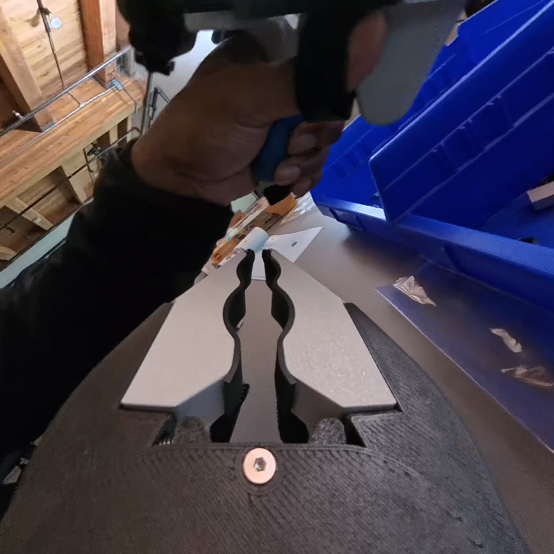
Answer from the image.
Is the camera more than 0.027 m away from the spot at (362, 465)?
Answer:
Yes
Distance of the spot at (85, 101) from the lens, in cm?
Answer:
~416.5 cm
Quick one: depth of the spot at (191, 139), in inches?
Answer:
~5.7 in
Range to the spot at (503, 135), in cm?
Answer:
~21.5 cm
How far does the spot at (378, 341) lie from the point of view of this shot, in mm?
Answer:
~85 mm
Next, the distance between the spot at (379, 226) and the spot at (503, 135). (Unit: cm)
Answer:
~10.4 cm
